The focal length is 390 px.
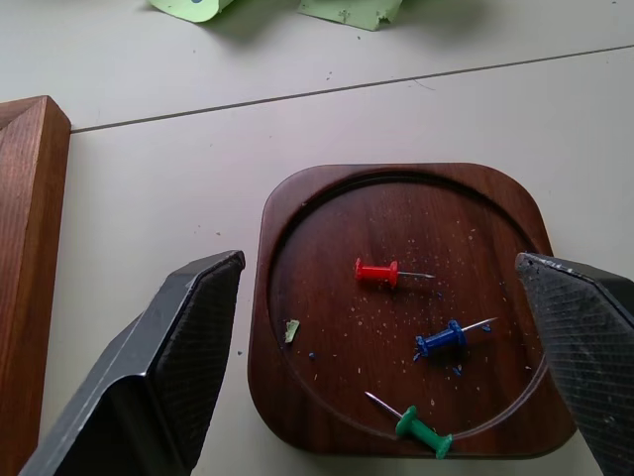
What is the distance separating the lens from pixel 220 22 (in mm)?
231

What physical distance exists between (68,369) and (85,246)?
0.05 metres

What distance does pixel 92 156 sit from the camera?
17.8cm

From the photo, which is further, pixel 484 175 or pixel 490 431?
pixel 484 175

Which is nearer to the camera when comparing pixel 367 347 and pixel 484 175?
pixel 367 347

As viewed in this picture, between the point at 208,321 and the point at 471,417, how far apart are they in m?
0.09

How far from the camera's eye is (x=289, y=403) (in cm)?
12.1

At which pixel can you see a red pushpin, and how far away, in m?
(378, 271), 0.146 m

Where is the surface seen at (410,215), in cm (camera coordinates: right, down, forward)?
(4.0, -0.9, 16.1)

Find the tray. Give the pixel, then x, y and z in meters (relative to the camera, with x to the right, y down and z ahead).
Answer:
(296, 249), at (-0.006, 0.004, 0.151)

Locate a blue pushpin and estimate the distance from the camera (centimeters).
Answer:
(441, 340), 13.5 centimeters

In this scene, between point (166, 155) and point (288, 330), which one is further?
point (166, 155)

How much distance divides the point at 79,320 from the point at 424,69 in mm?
207

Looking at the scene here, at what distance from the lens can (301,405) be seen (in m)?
0.12

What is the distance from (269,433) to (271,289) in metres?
0.05

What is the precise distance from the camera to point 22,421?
0.402 ft

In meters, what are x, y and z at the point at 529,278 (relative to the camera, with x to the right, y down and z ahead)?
(0.052, 0.010, 0.093)

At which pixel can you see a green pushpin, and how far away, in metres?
(420, 428), 0.119 metres

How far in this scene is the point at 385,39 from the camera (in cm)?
22.7

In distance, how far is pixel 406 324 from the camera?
5.53 inches

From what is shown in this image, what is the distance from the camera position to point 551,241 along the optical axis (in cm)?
16.6
